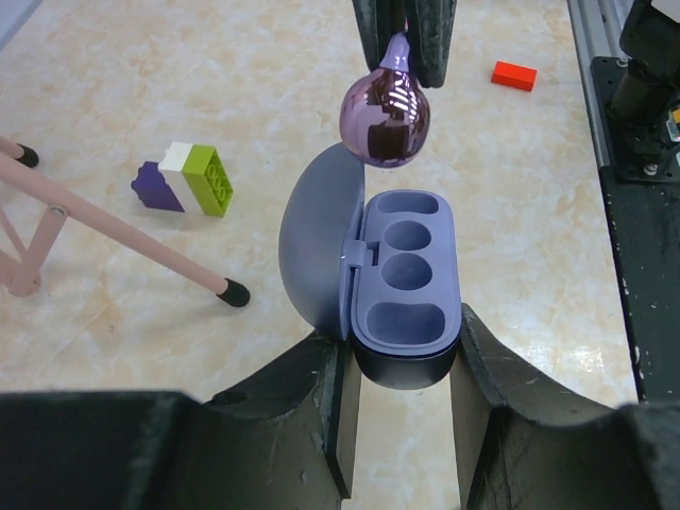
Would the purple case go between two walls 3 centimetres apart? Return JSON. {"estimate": false}
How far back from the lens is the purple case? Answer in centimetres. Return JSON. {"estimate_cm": 11.9}
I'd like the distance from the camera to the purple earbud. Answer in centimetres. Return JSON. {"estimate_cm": 8.4}
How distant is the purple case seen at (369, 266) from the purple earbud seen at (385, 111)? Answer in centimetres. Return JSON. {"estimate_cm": 4.6}
